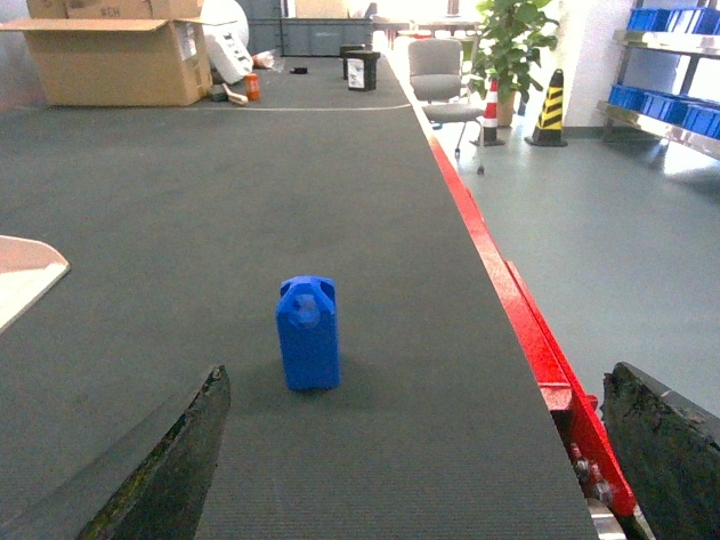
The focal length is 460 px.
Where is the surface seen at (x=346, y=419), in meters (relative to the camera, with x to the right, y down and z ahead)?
(-0.011, 0.120, 0.362)

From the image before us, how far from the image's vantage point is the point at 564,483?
30.9cm

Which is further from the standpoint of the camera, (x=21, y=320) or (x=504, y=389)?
(x=21, y=320)

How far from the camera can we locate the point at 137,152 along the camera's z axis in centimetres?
103.7

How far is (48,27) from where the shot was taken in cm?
131.8

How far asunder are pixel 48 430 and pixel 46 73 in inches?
58.92

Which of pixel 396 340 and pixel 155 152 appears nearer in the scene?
pixel 396 340

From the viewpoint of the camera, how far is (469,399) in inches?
14.92

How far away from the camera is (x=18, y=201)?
785 mm

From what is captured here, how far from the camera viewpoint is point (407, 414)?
1.200ft

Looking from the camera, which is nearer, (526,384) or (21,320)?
(526,384)

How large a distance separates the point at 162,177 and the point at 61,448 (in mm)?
650

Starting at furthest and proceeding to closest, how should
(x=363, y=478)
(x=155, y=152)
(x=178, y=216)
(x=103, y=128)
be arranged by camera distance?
(x=103, y=128), (x=155, y=152), (x=178, y=216), (x=363, y=478)

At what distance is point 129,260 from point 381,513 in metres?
0.471

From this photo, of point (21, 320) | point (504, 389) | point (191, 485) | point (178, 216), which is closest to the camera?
point (191, 485)

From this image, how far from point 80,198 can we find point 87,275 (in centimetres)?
30.8

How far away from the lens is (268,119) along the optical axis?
4.340 ft

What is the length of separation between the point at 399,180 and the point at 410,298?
1.333ft

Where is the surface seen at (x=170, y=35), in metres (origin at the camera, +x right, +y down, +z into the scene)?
(-0.566, -0.701, 1.378)

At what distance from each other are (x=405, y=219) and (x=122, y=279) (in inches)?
15.79

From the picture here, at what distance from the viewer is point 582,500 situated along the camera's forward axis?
297 millimetres

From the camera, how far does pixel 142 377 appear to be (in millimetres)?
410

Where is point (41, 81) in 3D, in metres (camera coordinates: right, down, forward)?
(-0.997, -0.591, 1.452)
